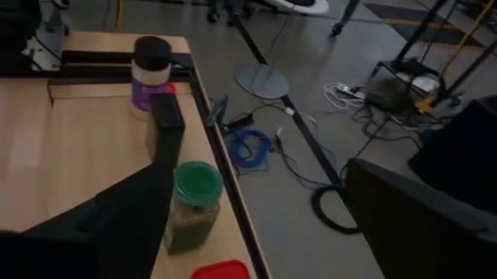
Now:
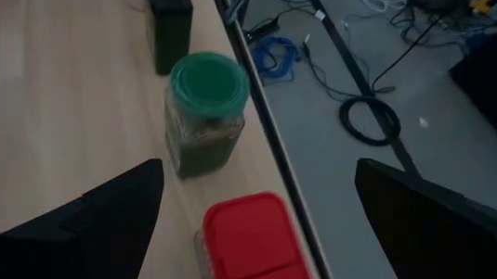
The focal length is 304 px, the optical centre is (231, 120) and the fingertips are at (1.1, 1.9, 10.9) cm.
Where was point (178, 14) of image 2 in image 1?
[174, 130]
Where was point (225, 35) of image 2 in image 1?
[206, 140]
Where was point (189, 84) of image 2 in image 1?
[184, 183]
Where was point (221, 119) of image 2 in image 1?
[204, 206]
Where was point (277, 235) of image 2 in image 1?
out of view
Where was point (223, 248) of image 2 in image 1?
out of view
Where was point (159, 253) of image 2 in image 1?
out of view
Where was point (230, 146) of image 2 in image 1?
[209, 228]
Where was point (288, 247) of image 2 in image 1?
out of view
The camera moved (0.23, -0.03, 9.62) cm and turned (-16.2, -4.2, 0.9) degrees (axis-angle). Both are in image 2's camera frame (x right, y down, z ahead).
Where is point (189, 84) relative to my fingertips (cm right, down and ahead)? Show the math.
Match in image 1: (184, 183)
Lens distortion: small, but the parallax is too slight for a reliable depth
Depth ≈ 16.8 cm
Right of the camera = (x − centre x) × depth / focal length = (189 − 231) × 16.8 / 304 = -2.3 cm
Down from the camera = (y − centre y) × depth / focal length = (84 − 120) × 16.8 / 304 = -2.0 cm
From the fingertips = (right, down, depth) − fingertips = (-2.3, -2.0, 16.8) − (1.1, 1.9, 10.9) = (-3.4, -3.9, 5.9) cm
Between the fingers? no
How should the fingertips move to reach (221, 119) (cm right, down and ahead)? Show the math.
Match in image 1: (204, 206)
Lens distortion: small
Without the rotation = (204, 206) rotated by (16.2, 4.2, -0.9) degrees = (228, 118)
Parallax in x = 228 − 221 = 7 px, too small to triangulate
Depth ≈ 16.7 cm
Right of the camera = (x − centre x) × depth / focal length = (221 − 231) × 16.7 / 304 = -0.5 cm
Down from the camera = (y − centre y) × depth / focal length = (119 − 120) × 16.7 / 304 = -0.1 cm
From the fingertips = (right, down, depth) − fingertips = (-0.5, -0.1, 16.7) − (1.1, 1.9, 10.9) = (-1.6, -2.0, 5.8) cm
Between the fingers? no
